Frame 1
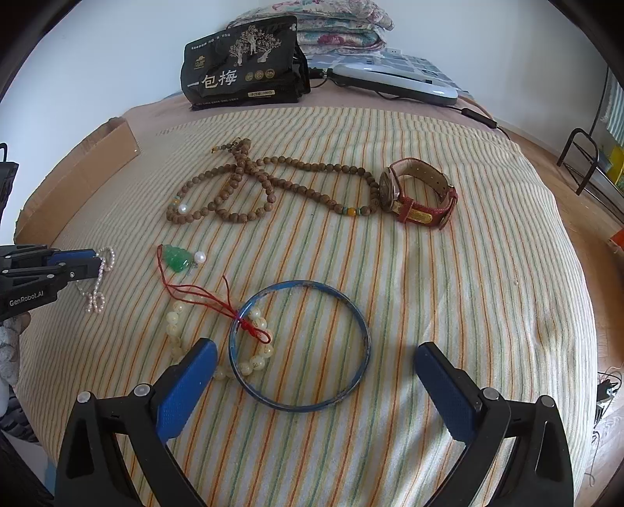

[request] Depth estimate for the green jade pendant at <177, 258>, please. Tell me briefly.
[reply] Roughly 149 millimetres from the viewpoint.
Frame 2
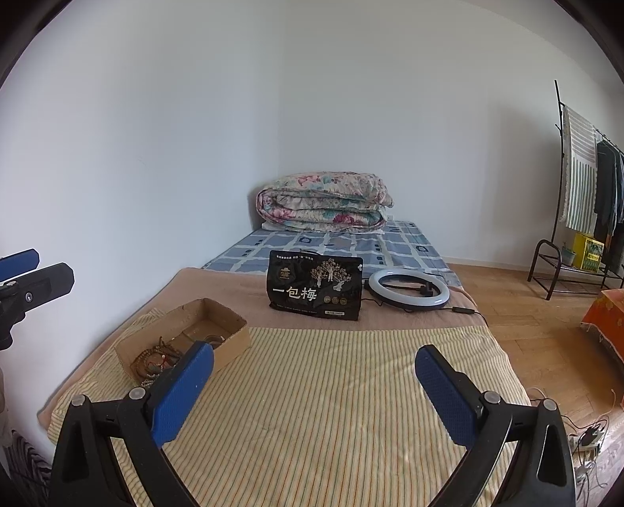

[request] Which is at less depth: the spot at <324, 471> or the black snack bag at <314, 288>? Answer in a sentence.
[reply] It's the spot at <324, 471>.
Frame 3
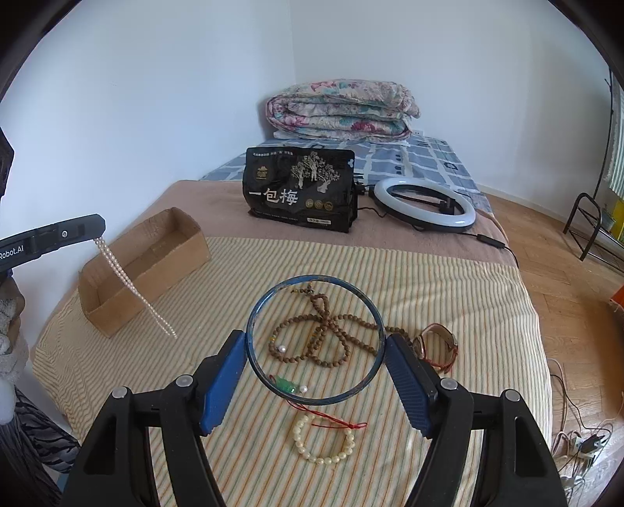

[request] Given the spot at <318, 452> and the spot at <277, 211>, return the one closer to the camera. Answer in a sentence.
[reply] I'd say the spot at <318, 452>.
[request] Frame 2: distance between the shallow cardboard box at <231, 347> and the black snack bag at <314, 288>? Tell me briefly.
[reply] Close to 250 millimetres.
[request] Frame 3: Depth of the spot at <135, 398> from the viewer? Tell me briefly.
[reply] Roughly 60 millimetres from the viewpoint.
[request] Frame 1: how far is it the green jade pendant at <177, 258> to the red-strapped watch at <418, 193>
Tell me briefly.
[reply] Best guess: 186 millimetres.
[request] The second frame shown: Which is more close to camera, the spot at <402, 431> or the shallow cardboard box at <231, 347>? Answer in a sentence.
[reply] It's the spot at <402, 431>.
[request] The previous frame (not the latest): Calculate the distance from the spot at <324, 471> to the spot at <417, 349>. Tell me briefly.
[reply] Straight line: 320 millimetres.
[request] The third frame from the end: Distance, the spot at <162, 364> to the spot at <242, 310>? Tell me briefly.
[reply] 61 millimetres or so.
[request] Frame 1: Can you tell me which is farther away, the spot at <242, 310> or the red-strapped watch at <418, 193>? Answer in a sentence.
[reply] The red-strapped watch at <418, 193> is further away.
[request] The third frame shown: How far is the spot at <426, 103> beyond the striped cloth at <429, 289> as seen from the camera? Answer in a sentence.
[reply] That's about 790 millimetres.
